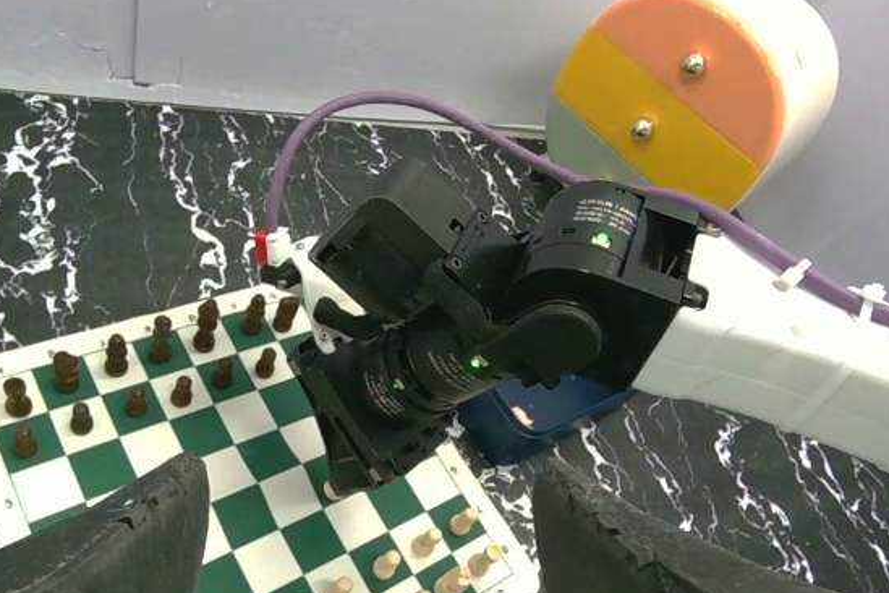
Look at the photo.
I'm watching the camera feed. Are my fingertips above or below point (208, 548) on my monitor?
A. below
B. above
B. above
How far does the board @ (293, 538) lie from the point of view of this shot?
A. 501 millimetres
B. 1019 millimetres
A. 501 millimetres
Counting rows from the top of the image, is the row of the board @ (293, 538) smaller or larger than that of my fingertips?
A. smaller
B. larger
B. larger
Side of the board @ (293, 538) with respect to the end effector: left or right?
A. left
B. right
A. left
